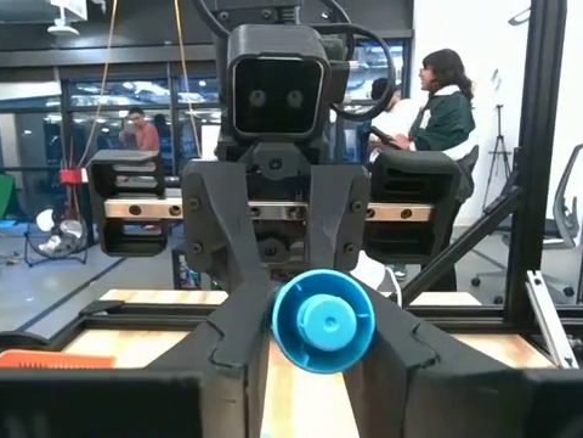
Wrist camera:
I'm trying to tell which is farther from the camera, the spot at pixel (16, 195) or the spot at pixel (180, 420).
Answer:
spot at pixel (16, 195)
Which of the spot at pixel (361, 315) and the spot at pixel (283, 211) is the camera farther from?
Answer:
spot at pixel (283, 211)
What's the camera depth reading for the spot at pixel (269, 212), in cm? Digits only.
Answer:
20.3
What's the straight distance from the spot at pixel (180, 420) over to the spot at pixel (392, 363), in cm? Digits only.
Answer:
4.2
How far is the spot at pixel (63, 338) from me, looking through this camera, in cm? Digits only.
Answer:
58.4
